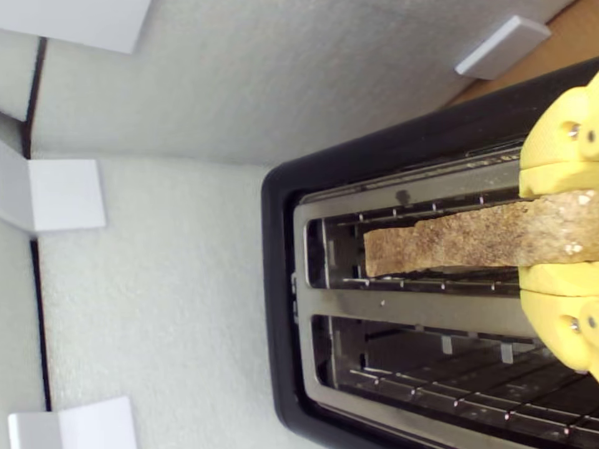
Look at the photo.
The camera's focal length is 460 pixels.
1. farther from camera: the toaster near (414,305) than the surface at (81,93)?
No
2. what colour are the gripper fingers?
The gripper fingers are yellow.
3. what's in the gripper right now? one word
Bread
4. Estimate the camera's range to the surface at (199,355). Measure in centimetres.
About 42.3 centimeters
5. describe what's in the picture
A gripper holds a slice of bread over a two-slot toaster that sits on a pale surface with white pieces around it.
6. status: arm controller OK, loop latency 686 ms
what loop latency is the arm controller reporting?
686 ms
